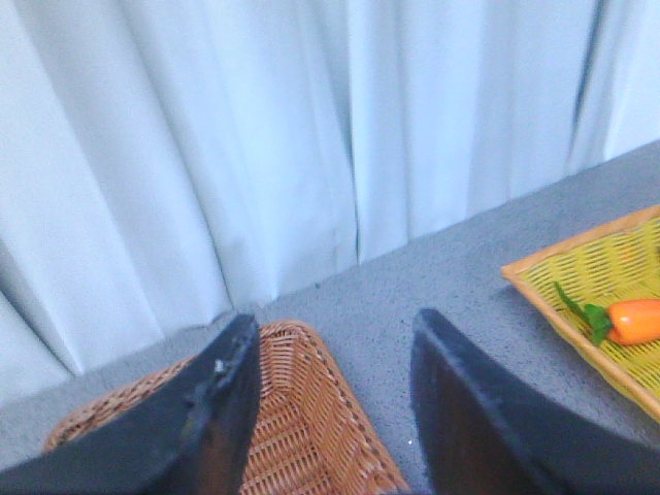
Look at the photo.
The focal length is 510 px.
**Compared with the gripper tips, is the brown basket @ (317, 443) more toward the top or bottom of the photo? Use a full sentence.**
The brown basket @ (317, 443) is closer to the bottom edge than the gripper tips.

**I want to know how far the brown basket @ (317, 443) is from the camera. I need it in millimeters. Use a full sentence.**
Measured from the camera, the brown basket @ (317, 443) is 429mm away.

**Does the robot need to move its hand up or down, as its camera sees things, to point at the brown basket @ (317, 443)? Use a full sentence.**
In my own camera frame, to point at the brown basket @ (317, 443) I have to go down.

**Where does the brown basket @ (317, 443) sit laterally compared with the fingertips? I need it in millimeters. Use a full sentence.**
The lateral offset of the brown basket @ (317, 443) from the gripper fingertips is 8mm left.

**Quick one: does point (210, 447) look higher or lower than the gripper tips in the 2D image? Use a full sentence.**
Point (210, 447) is lower in the 2D image.

